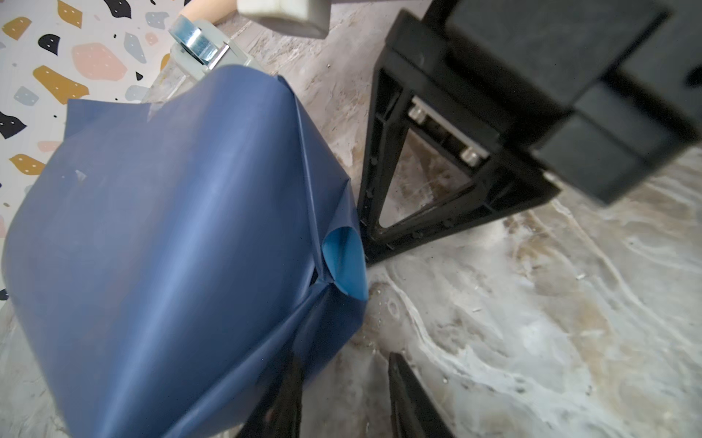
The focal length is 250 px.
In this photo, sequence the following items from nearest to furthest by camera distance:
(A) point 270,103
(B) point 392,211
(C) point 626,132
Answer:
(C) point 626,132
(A) point 270,103
(B) point 392,211

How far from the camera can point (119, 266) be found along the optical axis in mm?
85

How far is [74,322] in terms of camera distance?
86 mm

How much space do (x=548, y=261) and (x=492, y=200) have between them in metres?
0.048

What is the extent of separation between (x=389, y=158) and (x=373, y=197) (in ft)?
0.057

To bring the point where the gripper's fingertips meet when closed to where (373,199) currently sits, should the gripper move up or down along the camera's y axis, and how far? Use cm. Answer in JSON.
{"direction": "up", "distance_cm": 6.4}

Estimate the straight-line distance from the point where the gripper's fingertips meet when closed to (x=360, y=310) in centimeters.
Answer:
3.3

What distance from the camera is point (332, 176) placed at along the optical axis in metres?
0.124

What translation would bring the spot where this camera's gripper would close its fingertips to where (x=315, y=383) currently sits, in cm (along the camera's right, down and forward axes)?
(-1.5, 2.1, 3.1)

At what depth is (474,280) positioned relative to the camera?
0.362 ft

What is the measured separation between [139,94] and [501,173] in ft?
1.983

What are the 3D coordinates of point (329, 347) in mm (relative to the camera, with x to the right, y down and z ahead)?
(-8, 53, 121)

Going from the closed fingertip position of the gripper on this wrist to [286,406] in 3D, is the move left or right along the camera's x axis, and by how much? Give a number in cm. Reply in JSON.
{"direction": "left", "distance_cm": 1.7}

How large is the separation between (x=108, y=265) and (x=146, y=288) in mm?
29

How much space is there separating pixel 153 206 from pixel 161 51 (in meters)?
0.549

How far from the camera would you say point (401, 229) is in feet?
0.348

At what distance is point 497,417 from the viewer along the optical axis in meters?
0.092

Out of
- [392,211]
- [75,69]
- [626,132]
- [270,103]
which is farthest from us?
[75,69]

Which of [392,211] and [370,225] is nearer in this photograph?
[370,225]

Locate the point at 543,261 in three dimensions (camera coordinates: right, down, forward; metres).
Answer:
(0.082, 0.012, 0.102)

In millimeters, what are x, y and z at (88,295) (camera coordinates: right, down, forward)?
(-92, 21, 87)

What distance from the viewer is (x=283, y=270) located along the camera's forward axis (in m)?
0.102

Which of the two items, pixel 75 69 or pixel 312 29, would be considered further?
pixel 75 69

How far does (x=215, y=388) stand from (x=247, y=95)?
9.6 cm

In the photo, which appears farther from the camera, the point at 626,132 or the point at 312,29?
the point at 312,29

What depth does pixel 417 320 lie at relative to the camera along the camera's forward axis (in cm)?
11.5

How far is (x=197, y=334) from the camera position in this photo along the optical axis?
0.249 ft
